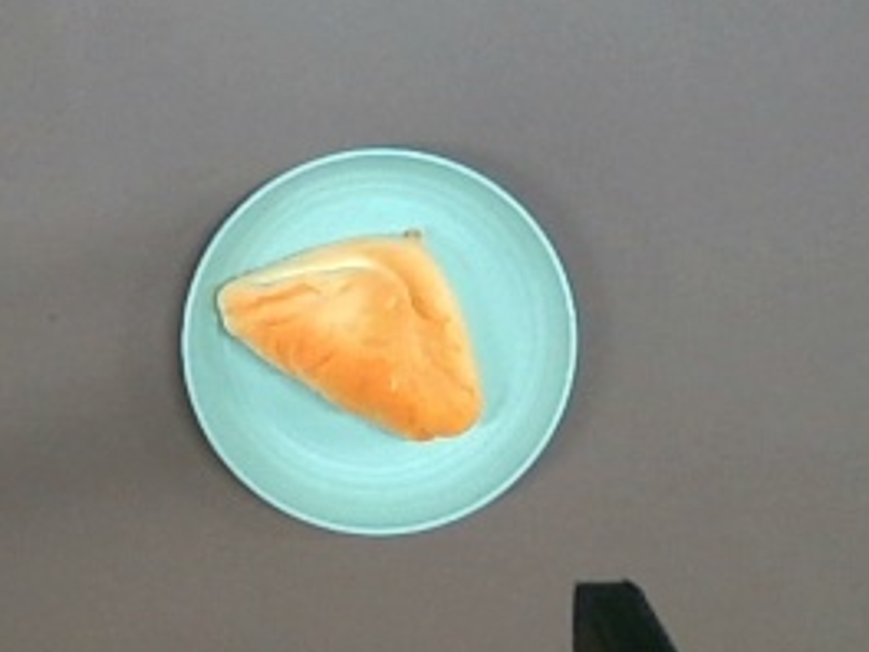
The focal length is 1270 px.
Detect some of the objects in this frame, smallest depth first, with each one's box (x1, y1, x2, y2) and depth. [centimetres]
- golden bread slice: [217, 231, 484, 441]; 61.7 cm
- light green plate: [181, 148, 576, 533]; 65.6 cm

